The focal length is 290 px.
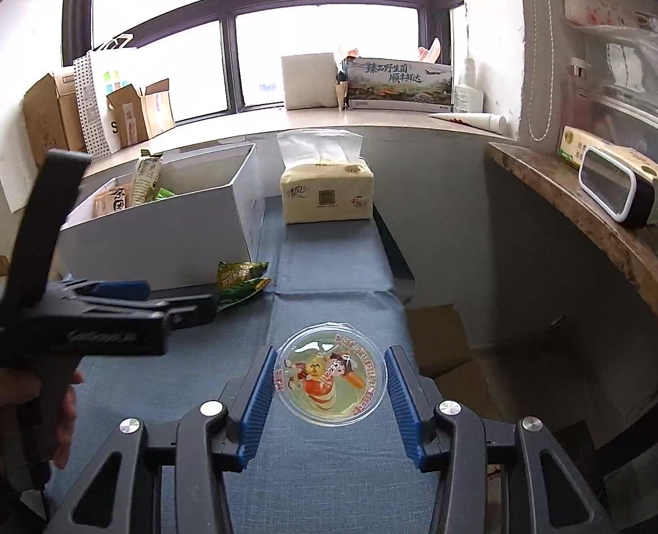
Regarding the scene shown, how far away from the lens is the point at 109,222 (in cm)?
25.9

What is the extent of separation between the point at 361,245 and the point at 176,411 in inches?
11.61

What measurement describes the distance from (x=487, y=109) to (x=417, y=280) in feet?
1.55

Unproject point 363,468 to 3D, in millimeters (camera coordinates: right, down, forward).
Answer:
(25, 140, 162)

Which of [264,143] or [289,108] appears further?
[289,108]

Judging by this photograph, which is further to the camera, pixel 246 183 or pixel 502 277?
pixel 502 277

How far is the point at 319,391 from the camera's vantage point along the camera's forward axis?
104 millimetres

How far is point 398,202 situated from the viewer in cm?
55.7

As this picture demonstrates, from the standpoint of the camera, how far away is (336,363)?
0.11 m

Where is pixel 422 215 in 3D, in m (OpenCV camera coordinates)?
(0.195, -0.110, 0.573)

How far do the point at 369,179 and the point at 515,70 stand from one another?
1.440 feet

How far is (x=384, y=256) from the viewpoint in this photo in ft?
1.21

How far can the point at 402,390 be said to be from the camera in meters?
0.09

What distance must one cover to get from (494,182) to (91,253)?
2.371ft

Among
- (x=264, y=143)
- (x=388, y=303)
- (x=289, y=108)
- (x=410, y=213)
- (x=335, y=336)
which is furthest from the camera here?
(x=289, y=108)

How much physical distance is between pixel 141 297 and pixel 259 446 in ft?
0.55

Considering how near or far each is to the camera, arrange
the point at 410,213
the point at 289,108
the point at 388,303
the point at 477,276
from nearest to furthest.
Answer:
the point at 388,303 < the point at 410,213 < the point at 477,276 < the point at 289,108

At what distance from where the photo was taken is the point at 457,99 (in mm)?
591

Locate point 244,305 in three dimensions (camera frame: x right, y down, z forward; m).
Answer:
(-0.092, 0.041, 0.300)

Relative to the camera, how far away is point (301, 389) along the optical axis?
0.346 ft

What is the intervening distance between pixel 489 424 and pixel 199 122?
106.6 centimetres

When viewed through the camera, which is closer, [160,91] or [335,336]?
[335,336]

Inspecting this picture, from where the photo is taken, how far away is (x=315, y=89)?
2.397 feet
